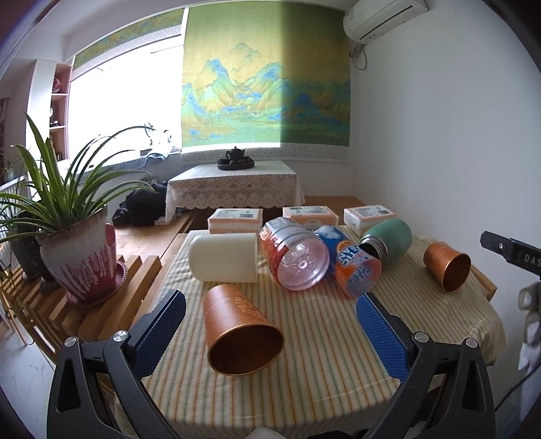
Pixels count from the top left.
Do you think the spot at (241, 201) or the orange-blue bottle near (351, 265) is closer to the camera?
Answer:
orange-blue bottle near (351, 265)
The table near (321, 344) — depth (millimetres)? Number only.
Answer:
206
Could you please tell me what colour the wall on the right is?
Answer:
The wall on the right is white.
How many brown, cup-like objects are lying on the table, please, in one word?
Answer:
Two
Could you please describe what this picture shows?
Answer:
Several rounded containers, brown cup-like objects and small boxes are laid out on a cloth-covered table in a bright room with a window behind it and a plant to the left.
